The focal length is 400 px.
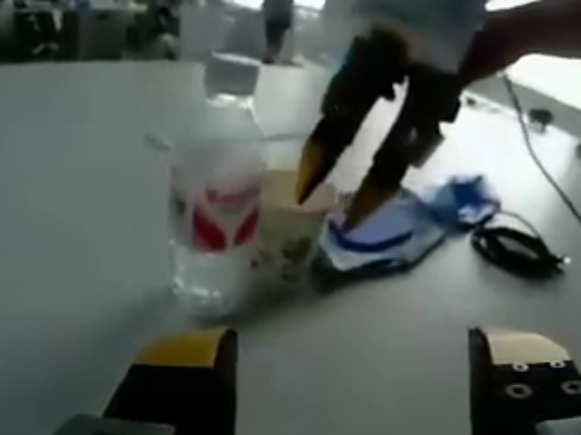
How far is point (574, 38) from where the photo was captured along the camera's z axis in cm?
21.7

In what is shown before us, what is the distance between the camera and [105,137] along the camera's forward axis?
51.7 cm

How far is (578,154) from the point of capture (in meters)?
1.135

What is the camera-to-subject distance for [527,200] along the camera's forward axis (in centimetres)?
61.8

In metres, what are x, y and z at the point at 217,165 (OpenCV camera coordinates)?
(-0.042, -0.029, 0.225)

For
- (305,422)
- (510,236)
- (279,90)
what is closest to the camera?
(305,422)

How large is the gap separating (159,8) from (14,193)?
2.424 metres

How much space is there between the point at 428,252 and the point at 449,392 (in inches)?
7.61

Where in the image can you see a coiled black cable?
(514, 243)

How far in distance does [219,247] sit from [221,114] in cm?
8.4

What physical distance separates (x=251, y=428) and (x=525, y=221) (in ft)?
1.704

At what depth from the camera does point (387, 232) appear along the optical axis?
16.48 inches

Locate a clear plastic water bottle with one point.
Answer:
(215, 206)

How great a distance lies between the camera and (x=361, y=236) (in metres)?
0.401

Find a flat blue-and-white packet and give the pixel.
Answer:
[374,236]

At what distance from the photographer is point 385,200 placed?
0.905 ft

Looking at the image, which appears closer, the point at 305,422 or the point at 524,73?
the point at 305,422

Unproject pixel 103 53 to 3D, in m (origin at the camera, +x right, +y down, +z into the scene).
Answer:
(-1.494, -1.206, 2.649)

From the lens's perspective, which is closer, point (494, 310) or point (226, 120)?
point (226, 120)

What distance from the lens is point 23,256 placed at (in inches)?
11.04
